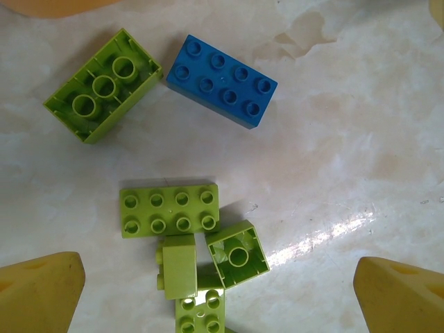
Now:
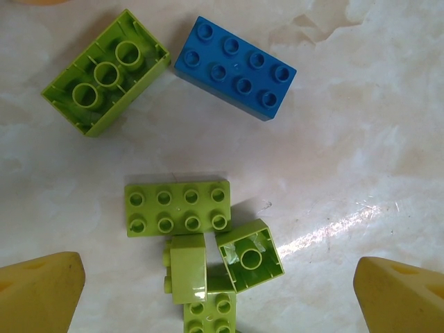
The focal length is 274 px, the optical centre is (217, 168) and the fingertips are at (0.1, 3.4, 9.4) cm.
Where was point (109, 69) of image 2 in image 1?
[106, 81]
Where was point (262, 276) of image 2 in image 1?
[249, 273]
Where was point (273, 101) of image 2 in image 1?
[256, 111]
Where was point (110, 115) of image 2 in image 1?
[107, 124]
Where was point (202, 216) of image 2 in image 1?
[193, 217]
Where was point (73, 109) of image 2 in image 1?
[72, 118]
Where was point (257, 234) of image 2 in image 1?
[243, 233]
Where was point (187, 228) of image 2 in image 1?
[179, 229]
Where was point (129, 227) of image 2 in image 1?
[124, 228]
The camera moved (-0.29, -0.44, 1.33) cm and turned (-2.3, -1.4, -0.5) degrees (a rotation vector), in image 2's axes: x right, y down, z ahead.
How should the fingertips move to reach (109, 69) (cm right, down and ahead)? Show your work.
In image 1: (106, 81)
Lens distortion: small
Corrected for the turn = (106, 81) rotated by (2.3, 1.4, 0.5) degrees = (113, 69)
Shift in x = 113 - 109 = 4 px, too small to triangulate
Depth by eye ~ 14.7 cm
Right of the camera = (x - centre x) * depth / focal length = (109 - 217) * 14.7 / 274 = -5.8 cm
Down from the camera = (y - centre y) * depth / focal length = (69 - 168) * 14.7 / 274 = -5.3 cm
From the fingertips = (right, down, depth) - fingertips = (-5.8, -5.3, 14.7) - (0.1, 3.4, 9.4) = (-5.9, -8.7, 5.3) cm
If I closed now, would that point be between the fingertips? no
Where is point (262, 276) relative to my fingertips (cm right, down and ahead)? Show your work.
In image 1: (249, 273)
Lens distortion: small
Corrected for the turn = (249, 273) rotated by (2.3, 1.4, 0.5) degrees = (254, 261)
Shift in y = 261 - 276 = -15 px
Pixels from centre = 261 - 168 = 93 px
Depth = (focal length * move down - pixels from centre * move ahead) / shift = (274 * (-0.44) - 93 * 1.33) / (-15) = (-120.56 - 123.69) / (-15) = -244.25 / (-15) = 16.3 cm
Right of the camera = (x - centre x) * depth / focal length = (262 - 217) * 16.3 / 274 = 2.7 cm
Down from the camera = (y - centre y) * depth / focal length = (276 - 168) * 16.3 / 274 = 6.4 cm
From the fingertips = (right, down, depth) - fingertips = (2.7, 6.4, 16.3) - (0.1, 3.4, 9.4) = (2.6, 3.0, 6.9) cm
If I closed now, would that point be between the fingertips? no
